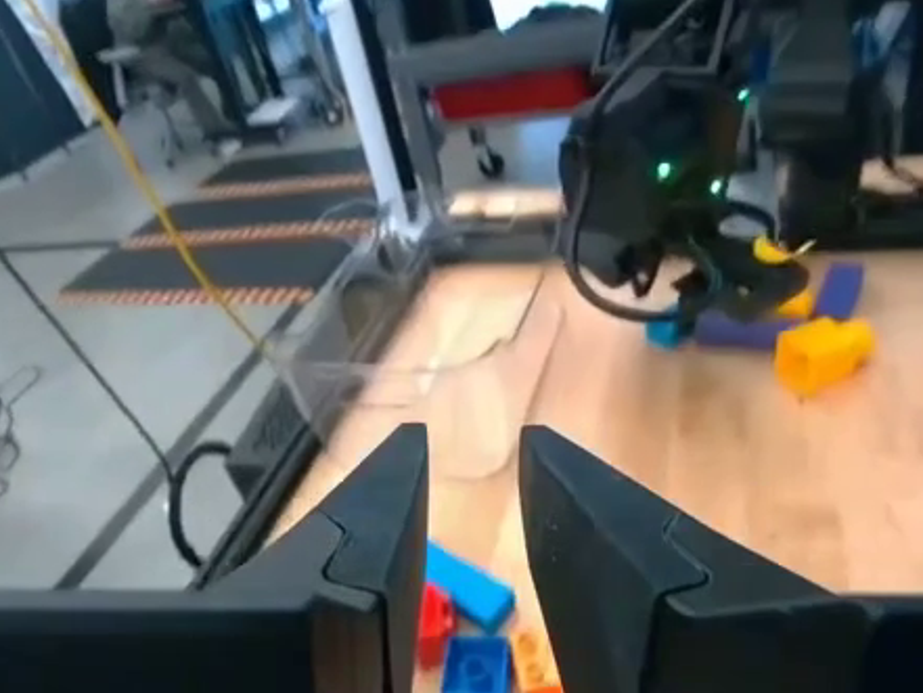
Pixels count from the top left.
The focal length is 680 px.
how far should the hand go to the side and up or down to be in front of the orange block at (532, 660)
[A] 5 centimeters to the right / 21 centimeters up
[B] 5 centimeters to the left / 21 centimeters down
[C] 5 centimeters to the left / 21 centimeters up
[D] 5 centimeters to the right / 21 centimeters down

D

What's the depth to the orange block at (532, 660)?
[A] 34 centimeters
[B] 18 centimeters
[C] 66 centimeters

A

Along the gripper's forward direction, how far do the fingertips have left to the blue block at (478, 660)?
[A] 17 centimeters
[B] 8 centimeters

A

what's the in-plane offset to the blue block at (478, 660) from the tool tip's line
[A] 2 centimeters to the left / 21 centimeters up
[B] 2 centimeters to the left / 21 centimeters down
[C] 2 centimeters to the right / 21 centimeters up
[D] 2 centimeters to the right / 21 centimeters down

D

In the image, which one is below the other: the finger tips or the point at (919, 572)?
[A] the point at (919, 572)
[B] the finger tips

A

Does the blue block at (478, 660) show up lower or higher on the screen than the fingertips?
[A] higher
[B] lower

B

